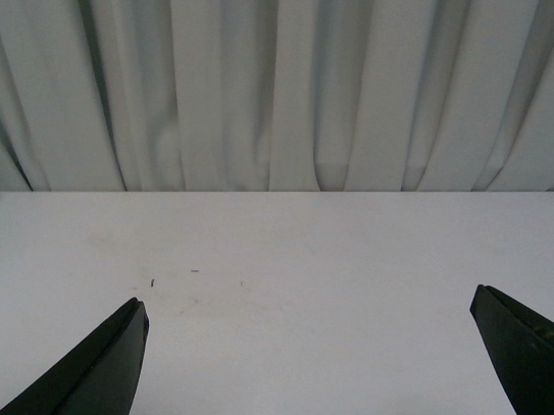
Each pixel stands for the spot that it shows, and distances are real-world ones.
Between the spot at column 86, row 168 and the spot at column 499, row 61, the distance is 61 centimetres.
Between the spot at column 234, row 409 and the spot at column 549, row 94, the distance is 58 centimetres.
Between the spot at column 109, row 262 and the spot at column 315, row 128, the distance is 35 centimetres.
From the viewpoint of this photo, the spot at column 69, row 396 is 7 centimetres away.
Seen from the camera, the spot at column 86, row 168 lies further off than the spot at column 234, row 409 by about 27 centimetres.
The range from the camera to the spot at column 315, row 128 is 61 centimetres.
